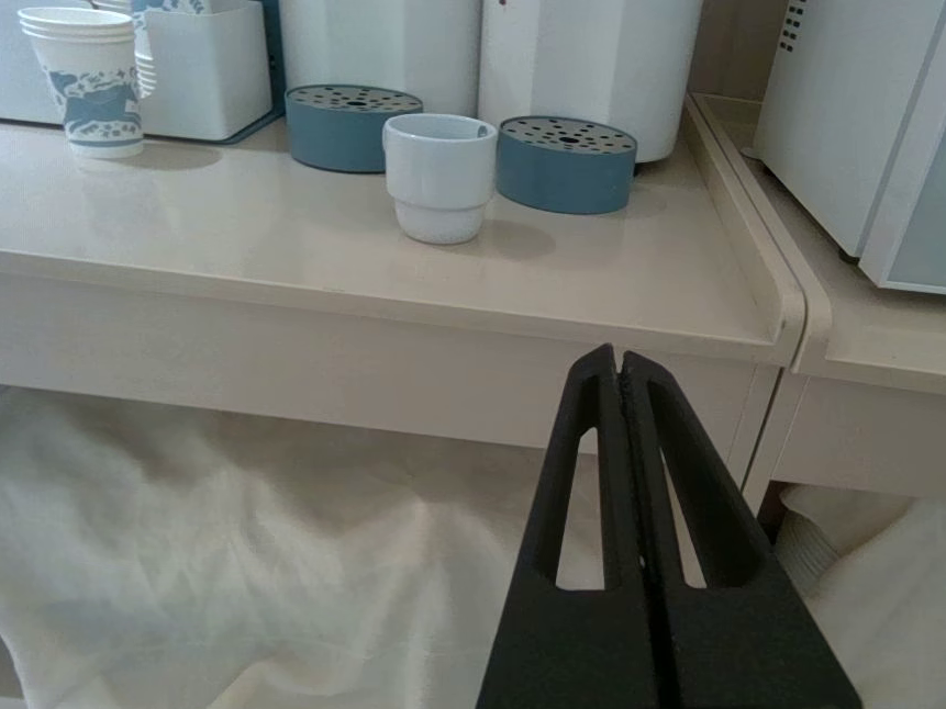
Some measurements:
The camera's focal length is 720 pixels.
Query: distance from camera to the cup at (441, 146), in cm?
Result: 45.7
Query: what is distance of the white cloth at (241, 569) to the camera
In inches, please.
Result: 27.5
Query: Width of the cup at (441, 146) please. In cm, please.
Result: 7.1
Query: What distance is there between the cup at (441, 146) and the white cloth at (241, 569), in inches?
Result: 18.5
